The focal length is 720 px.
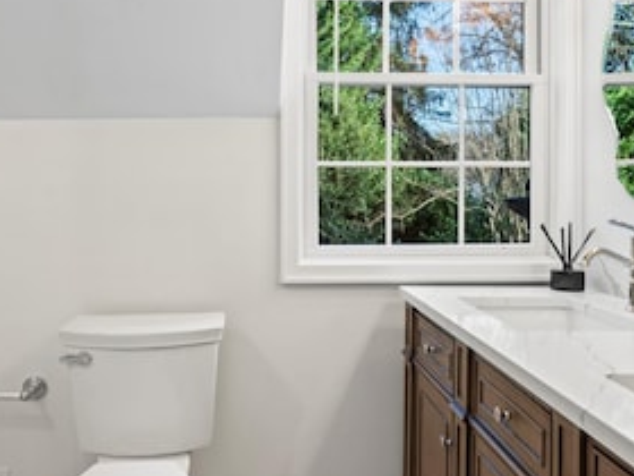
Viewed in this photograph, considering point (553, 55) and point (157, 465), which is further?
point (553, 55)

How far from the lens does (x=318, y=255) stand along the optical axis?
7.83 feet

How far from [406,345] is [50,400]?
3.60 feet

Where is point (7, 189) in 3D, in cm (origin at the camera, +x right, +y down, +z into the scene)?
(-95, -15, 216)

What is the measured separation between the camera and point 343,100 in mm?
2370

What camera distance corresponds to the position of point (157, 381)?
6.49 ft

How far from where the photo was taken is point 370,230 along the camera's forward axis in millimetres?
2420

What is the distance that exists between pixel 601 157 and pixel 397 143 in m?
0.63

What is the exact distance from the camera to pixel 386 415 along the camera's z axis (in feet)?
7.62

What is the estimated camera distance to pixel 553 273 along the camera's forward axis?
7.12 feet

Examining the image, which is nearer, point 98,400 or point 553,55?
point 98,400

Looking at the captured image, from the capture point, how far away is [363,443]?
91.4 inches

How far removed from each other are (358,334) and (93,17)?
1.23 m

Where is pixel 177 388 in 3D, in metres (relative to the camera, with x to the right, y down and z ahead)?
(-0.39, 0.41, 2.00)

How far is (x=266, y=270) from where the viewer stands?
225 cm

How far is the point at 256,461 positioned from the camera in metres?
2.29

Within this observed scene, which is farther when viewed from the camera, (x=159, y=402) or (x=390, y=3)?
(x=390, y=3)

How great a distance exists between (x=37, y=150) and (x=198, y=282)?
0.64 meters

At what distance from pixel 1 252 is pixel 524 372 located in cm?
164

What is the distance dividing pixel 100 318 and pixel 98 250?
8.8 inches

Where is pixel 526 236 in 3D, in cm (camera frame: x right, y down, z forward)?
(70, -1, 245)
